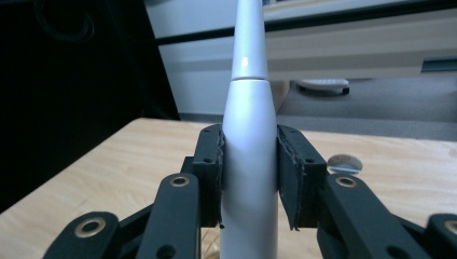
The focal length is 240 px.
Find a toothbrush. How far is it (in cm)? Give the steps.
Pixel: (249, 186)
Opposite edges: (223, 129), (276, 129)
Size in the image = 276 − 223 = 53 px
Physical size ≈ 2.2 cm
Depth = focal length × physical size ÷ size in the image = 240 × 2.2 ÷ 53 = 10.0 cm
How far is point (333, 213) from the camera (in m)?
0.06
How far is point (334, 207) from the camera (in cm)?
6.4
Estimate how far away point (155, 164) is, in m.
0.46
